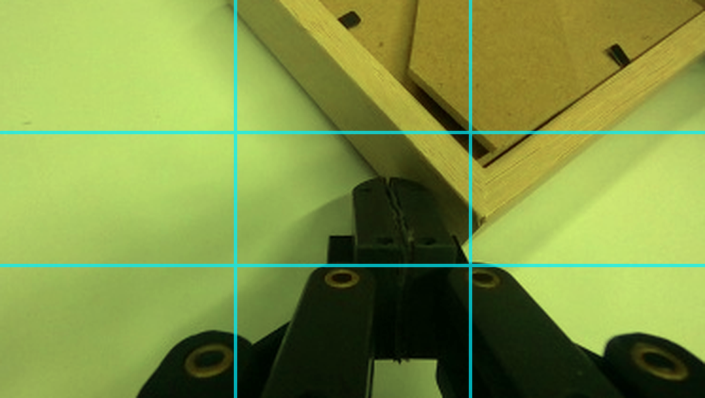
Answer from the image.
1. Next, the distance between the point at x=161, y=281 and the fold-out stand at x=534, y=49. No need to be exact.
I'd say 0.11 m.
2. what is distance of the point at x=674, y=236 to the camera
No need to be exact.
The depth is 0.12 m.
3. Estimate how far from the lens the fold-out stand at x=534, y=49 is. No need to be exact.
The fold-out stand at x=534, y=49 sits about 0.10 m away.
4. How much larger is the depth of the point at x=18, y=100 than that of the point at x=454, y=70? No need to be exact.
Around 0.03 m, I think.
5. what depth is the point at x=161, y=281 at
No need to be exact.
Around 0.10 m.
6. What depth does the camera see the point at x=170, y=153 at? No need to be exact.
0.12 m or so.
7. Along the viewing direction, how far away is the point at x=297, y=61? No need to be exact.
0.11 m or so.
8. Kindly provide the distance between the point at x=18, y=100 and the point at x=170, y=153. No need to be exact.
Looks like 0.05 m.
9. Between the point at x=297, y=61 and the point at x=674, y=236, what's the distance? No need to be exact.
Somewhere around 0.12 m.
